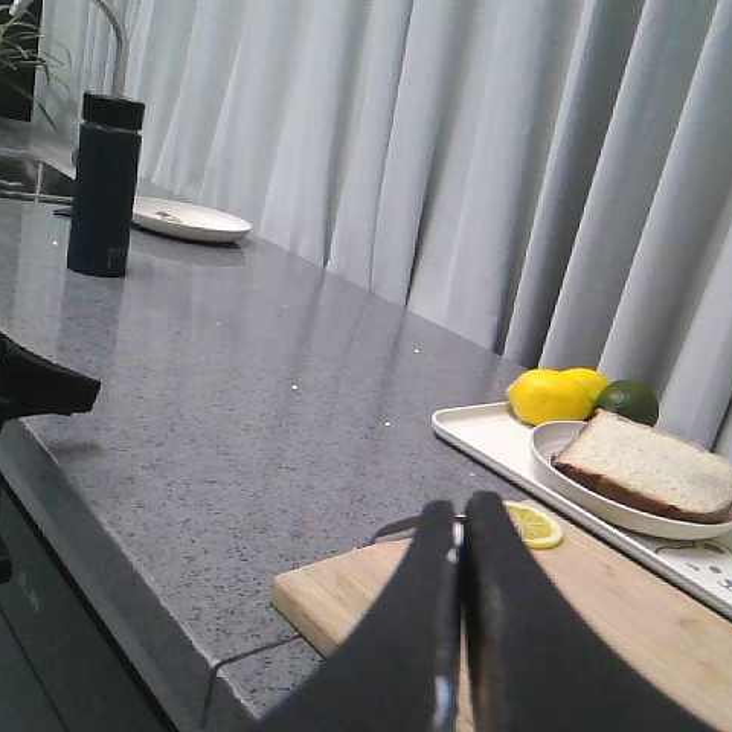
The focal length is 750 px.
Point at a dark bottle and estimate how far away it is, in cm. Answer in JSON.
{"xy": [110, 141], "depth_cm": 90.1}
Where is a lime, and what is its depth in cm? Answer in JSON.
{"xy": [629, 397], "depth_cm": 79.5}
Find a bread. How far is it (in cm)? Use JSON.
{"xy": [638, 465], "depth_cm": 62.7}
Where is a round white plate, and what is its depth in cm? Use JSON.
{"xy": [549, 435], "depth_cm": 72.0}
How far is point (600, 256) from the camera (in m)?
0.986
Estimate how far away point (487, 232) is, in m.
1.076
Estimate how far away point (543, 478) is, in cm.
63.3
